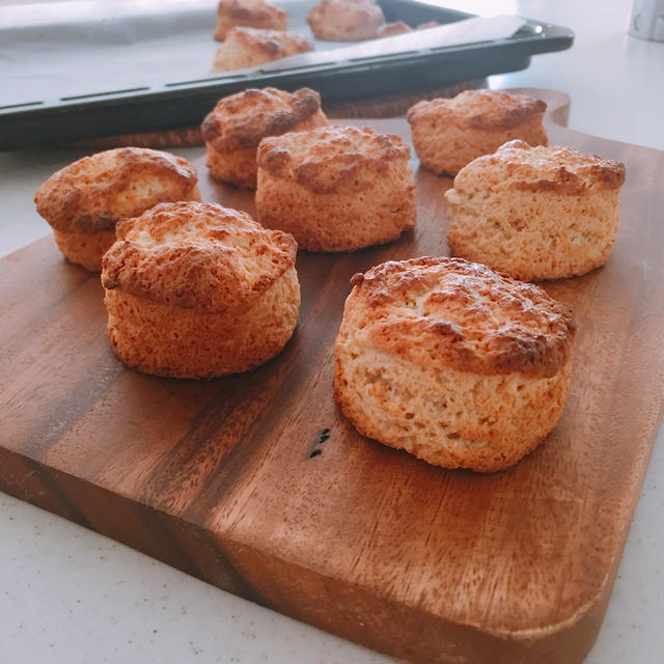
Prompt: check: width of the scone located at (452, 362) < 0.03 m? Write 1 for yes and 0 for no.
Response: 0

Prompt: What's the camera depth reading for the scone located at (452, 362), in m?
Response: 0.271

